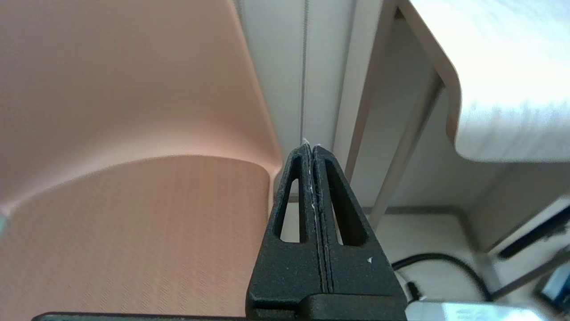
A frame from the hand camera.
1. From where this photo was taken, how far away is pixel [545, 144]?
1) 41.4 centimetres
2) 27.6 centimetres
2
2. Report the depth value at pixel [221, 271].
1) 43.6 centimetres
2) 65.7 centimetres
1
3. What's the camera's distance to pixel [205, 299]?
1) 5.6 centimetres
2) 21.3 centimetres
3) 10.9 centimetres
4) 41.5 centimetres
4
4. Range to pixel [42, 303]?
1) 59.4 centimetres
2) 41.0 centimetres
3) 86.2 centimetres
2
5. Camera-to-pixel [106, 236] range?
1) 46.8 centimetres
2) 108.9 centimetres
3) 71.4 centimetres
1
6. Please determine how far apart pixel [205, 299] and pixel [106, 236] are.
1) 34.4 centimetres
2) 20.0 centimetres
2
7. What depth does the camera see pixel [242, 256] at?
1) 95.6 centimetres
2) 65.4 centimetres
3) 139.8 centimetres
4) 44.8 centimetres
4
